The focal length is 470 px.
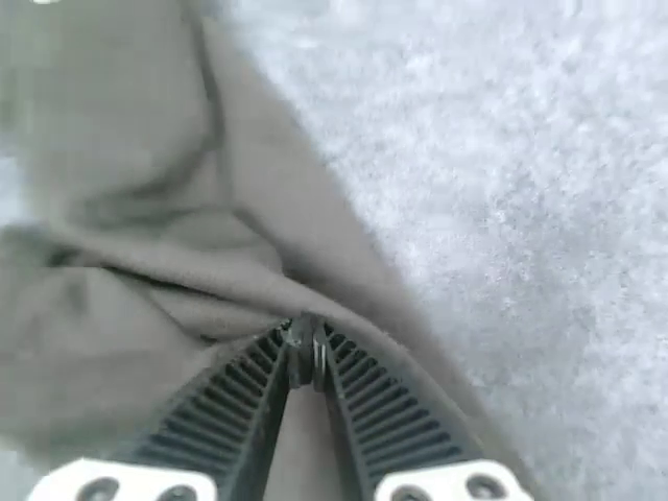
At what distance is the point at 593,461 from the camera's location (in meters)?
0.177

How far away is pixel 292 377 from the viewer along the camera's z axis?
11.9 cm

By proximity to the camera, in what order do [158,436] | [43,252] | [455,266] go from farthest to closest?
[455,266] → [43,252] → [158,436]

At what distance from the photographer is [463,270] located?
0.171 metres

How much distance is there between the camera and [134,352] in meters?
0.138

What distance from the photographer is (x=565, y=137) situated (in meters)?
0.179

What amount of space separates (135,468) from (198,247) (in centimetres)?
7.9

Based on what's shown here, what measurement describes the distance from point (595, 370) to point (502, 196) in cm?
7.4

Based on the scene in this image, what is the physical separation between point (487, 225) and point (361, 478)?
0.116m

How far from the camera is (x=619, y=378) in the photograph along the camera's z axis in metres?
0.179

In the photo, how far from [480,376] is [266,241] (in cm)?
9.1

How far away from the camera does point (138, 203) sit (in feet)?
0.473

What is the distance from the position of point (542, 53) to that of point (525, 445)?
5.75 inches

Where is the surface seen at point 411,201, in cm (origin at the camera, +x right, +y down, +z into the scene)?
(2.4, -1.8, 16.9)

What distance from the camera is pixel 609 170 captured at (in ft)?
0.594

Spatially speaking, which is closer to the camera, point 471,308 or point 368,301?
point 368,301

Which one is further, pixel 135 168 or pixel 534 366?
pixel 534 366

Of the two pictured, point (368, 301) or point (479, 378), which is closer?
point (368, 301)

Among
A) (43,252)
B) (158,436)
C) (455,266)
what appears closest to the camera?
(158,436)

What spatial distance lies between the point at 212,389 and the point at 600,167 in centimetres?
16.2

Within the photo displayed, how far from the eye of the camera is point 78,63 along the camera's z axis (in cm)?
14.4

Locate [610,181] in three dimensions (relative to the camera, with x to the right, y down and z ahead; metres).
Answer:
(0.102, -0.027, 0.181)

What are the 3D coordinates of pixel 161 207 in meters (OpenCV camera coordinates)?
(-0.057, -0.014, 0.147)
